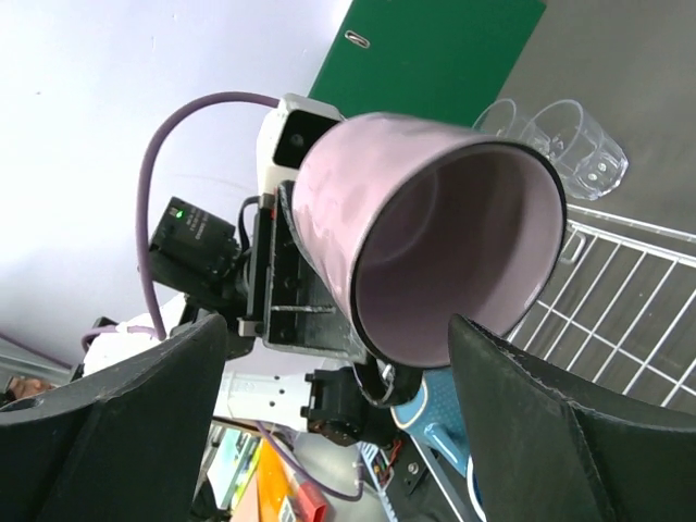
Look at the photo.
Input: To focus on the pink mug at <429, 222> instead of the teal-blue mug at <431, 418>, should a photographer set the lens nearer or farther?
Output: nearer
Input: If two balls were rolled at equal speed straight from the camera, one to the teal-blue mug at <431, 418> and one to the pink mug at <429, 222>, which object would be hit first, the pink mug at <429, 222> or the teal-blue mug at <431, 418>?
Output: the pink mug
Input: Would the teal-blue mug at <431, 418> have a smaller row number than the pink mug at <429, 222> in an image array where row 0 is the top?
Output: no
